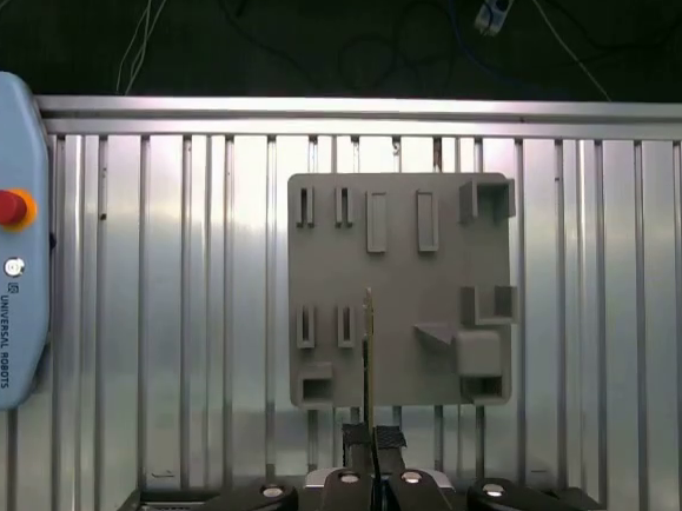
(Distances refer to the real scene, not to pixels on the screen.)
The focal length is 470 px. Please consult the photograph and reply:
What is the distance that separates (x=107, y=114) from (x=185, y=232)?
0.137 meters

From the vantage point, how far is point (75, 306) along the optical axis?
43.2 centimetres

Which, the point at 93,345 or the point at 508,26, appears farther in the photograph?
the point at 508,26

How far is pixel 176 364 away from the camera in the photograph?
43.2 cm

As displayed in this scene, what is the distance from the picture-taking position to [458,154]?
17.81 inches

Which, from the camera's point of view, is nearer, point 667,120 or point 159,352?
point 159,352

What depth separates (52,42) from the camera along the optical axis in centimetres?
129.4

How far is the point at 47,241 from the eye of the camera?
1.339 ft

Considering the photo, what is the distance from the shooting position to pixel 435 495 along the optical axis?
0.103 m

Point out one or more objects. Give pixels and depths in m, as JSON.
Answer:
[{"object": "ribbed counter", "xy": [177, 307], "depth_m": 0.435}, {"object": "grey holder plate", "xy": [402, 286], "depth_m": 0.435}]

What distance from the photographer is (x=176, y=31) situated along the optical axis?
4.260ft

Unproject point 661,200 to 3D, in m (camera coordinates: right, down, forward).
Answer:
(0.315, -0.054, 0.456)

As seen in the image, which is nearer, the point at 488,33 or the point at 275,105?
the point at 275,105

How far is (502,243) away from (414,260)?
8.6 centimetres

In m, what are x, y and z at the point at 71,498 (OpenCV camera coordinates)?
(-0.249, 0.224, 0.420)

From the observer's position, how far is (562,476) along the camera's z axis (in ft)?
1.429

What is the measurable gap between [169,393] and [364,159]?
287 millimetres

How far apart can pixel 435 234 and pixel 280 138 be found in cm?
17.2
